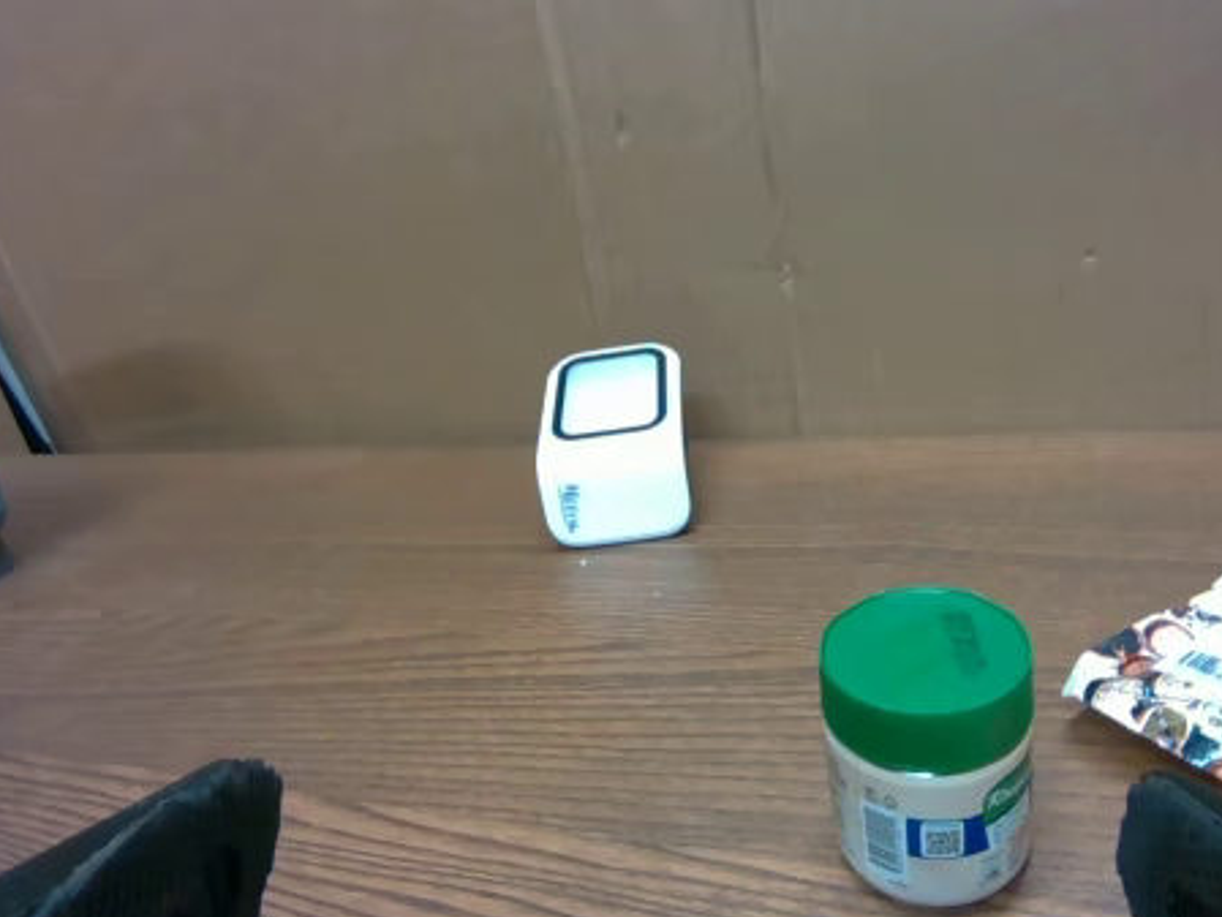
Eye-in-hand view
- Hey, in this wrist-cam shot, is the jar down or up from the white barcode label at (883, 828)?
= up
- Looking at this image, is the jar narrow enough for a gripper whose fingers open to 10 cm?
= Yes
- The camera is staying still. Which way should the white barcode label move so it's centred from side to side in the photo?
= left
